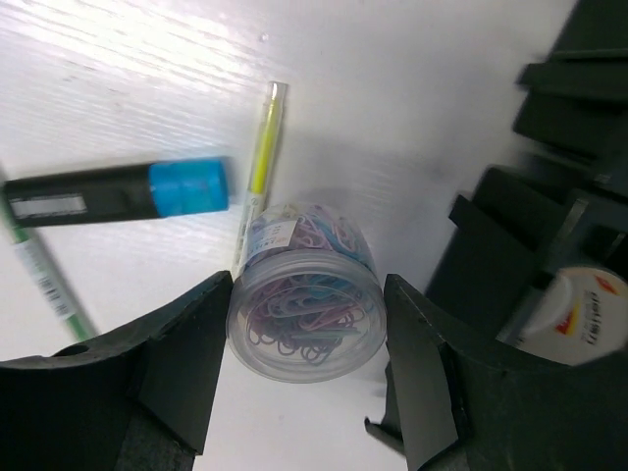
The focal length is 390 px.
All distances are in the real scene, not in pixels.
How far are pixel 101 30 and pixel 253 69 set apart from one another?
66mm

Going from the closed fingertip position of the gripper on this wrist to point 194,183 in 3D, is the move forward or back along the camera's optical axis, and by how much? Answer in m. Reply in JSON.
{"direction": "forward", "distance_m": 0.032}

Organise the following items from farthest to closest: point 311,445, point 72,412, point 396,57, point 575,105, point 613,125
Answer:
1. point 311,445
2. point 396,57
3. point 575,105
4. point 613,125
5. point 72,412

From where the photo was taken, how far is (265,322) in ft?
0.484

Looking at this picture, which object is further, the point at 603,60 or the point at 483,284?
the point at 483,284

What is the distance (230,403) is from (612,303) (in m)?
0.236

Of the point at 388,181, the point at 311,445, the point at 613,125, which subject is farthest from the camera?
the point at 311,445

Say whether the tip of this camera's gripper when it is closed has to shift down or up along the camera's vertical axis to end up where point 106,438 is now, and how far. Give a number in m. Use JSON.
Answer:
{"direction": "down", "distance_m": 0.017}

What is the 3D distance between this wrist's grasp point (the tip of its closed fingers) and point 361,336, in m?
0.031

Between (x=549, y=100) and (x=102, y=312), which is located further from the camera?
(x=102, y=312)

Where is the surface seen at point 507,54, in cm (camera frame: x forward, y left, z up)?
(18.3, -8.9, 8.5)

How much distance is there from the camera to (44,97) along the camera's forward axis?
173mm

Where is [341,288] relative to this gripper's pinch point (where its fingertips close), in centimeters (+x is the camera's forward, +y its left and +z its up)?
(-0.5, -1.3, -0.2)

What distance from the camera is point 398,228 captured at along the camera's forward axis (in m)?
0.216

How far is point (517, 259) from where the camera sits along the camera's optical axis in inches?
5.94

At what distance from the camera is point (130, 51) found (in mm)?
169

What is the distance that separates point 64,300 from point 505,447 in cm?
23.6

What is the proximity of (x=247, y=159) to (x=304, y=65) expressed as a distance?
0.053m

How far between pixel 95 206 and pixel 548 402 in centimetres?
19.5

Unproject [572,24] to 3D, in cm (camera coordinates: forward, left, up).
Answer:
(17.3, -11.3, 9.5)

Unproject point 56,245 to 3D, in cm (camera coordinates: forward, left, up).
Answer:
(20.3, 14.2, -0.7)

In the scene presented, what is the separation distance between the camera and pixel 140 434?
3.00 inches

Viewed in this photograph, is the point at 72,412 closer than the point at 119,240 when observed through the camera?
Yes

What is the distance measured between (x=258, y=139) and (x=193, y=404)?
125 mm

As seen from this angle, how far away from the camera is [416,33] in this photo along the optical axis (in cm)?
17.6

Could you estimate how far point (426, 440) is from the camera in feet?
0.293

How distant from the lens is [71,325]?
0.222 meters
